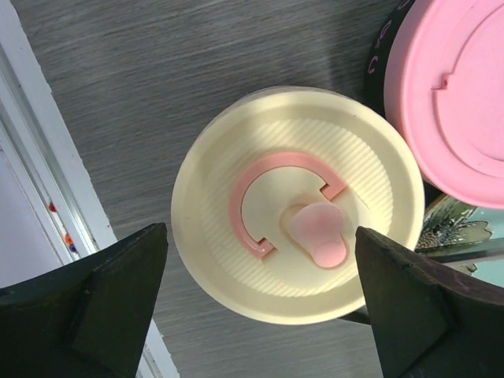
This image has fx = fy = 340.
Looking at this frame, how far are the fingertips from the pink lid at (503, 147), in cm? 12.2
